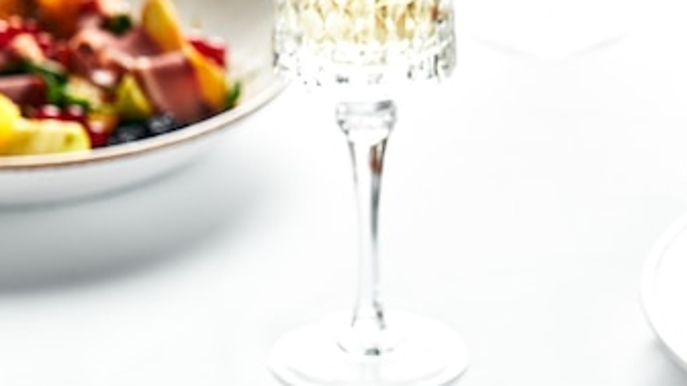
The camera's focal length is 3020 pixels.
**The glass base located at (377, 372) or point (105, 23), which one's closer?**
glass base located at (377, 372)

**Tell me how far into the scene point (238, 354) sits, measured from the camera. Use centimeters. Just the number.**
121.9

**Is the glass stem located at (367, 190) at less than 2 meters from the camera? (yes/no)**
yes

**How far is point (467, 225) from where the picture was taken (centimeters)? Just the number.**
132.5

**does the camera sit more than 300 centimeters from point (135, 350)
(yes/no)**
no

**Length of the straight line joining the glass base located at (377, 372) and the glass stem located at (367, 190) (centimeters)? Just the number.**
7.3

